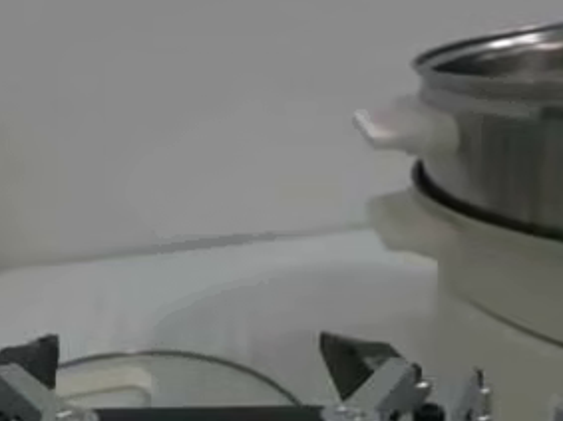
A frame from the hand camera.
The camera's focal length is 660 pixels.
estimated depth of the surface at (x=307, y=362) = 51.4 centimeters
the surface at (x=94, y=193) range from camera = 74.1 centimeters
the surface at (x=538, y=412) camera distance = 36.3 centimeters
the surface at (x=297, y=227) distance to camera = 78.2 centimeters
the surface at (x=26, y=145) depth value = 71.4 centimeters
depth to the surface at (x=120, y=332) = 58.0 centimeters
est. distance the surface at (x=307, y=362) to the surface at (x=120, y=332) = 17.6 centimeters
measured depth of the surface at (x=12, y=249) = 74.9 centimeters
